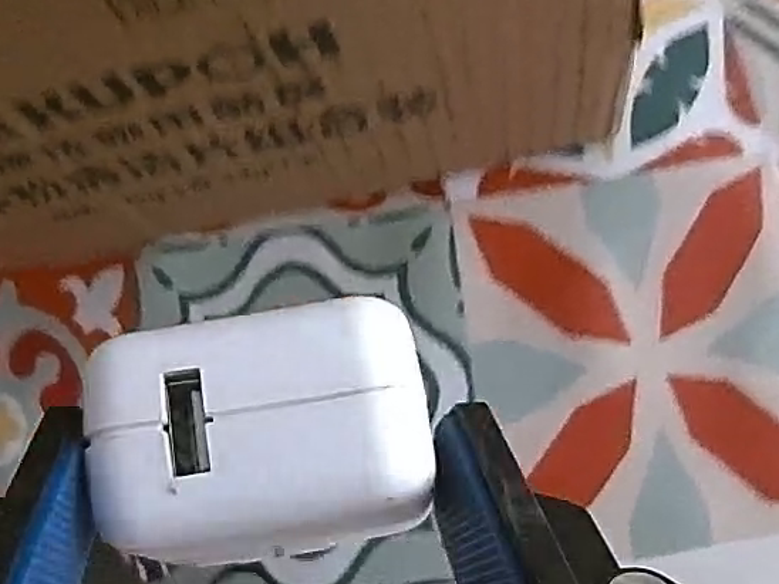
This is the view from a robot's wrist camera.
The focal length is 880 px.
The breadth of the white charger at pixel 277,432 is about 43 mm.
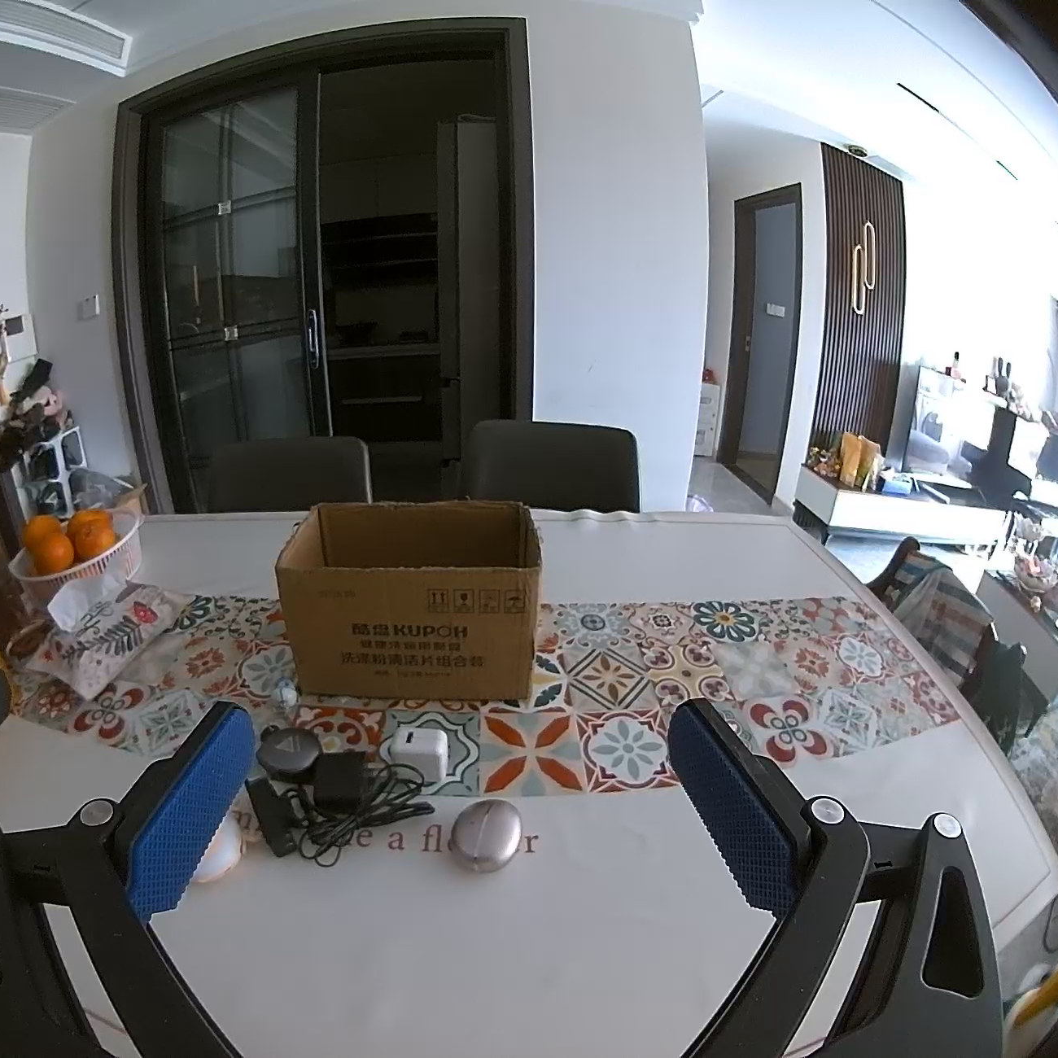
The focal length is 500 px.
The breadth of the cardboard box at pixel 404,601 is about 226 mm.
